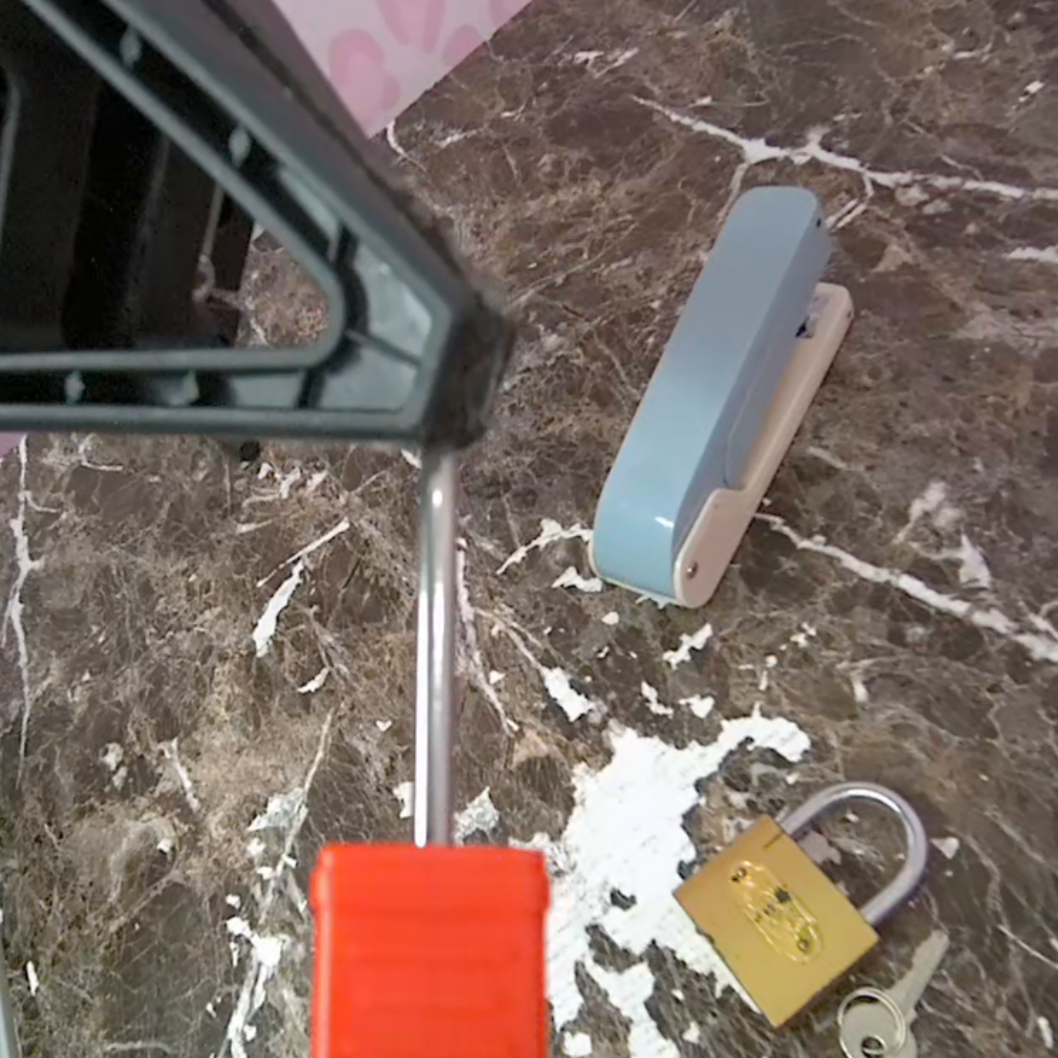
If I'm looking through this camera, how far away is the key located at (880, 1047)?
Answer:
~10.7 in
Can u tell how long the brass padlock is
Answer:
~3.0 in
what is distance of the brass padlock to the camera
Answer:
~11.4 in
